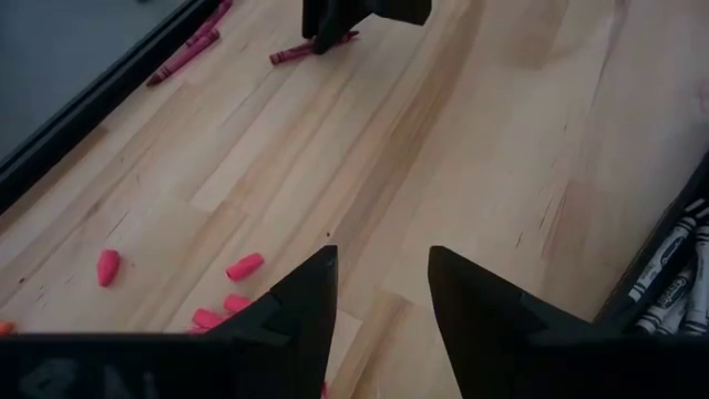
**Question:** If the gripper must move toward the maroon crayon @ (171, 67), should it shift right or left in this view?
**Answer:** left

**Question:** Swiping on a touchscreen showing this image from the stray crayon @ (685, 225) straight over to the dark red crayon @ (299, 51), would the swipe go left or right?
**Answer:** left

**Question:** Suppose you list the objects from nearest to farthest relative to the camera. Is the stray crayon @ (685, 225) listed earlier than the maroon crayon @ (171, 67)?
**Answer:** yes

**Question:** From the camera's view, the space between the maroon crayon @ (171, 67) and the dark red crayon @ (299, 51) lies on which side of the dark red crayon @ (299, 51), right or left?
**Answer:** left

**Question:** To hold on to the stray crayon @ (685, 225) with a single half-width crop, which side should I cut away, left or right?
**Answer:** left

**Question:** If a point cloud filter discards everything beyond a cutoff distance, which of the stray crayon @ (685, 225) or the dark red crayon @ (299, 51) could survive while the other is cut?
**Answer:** the stray crayon

